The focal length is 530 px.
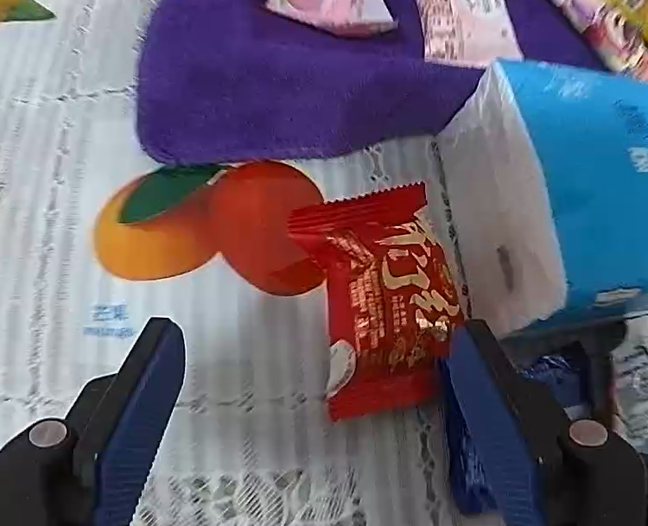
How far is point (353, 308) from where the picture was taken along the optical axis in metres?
0.155

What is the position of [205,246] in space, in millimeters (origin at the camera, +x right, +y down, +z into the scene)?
(-40, -5, 178)

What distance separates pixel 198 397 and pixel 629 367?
0.488ft

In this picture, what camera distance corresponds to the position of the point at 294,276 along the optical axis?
0.180m

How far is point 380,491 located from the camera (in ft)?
0.511

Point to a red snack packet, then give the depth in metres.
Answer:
[387,302], 0.156 metres

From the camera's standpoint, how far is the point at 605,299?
0.135m

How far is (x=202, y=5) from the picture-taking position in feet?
0.564

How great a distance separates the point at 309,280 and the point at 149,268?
54 mm

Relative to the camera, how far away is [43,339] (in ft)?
0.508

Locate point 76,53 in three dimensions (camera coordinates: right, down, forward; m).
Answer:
(-0.108, -0.088, 0.199)

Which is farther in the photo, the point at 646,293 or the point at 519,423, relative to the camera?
the point at 646,293

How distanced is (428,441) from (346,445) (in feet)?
0.089

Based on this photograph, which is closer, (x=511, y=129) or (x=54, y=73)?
(x=511, y=129)

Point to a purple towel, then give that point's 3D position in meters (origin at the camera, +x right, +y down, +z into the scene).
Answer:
(239,60), at (-0.028, -0.067, 0.167)

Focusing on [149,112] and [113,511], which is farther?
[149,112]

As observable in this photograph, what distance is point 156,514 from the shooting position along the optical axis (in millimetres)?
141

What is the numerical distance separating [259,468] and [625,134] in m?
0.158

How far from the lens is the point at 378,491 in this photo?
156 millimetres
